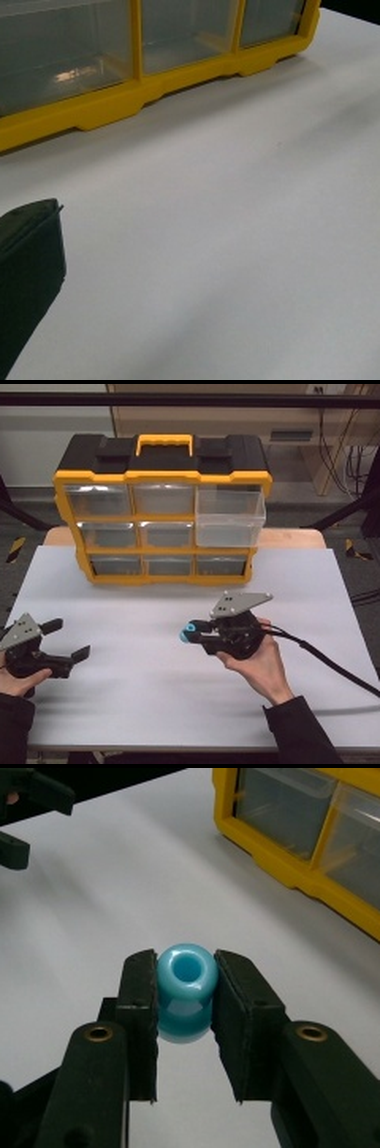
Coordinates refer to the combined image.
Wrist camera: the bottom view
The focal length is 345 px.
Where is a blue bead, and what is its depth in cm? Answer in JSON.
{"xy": [186, 982], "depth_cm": 9.5}
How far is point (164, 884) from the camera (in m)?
0.357
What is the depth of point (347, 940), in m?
0.295
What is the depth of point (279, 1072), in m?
0.073
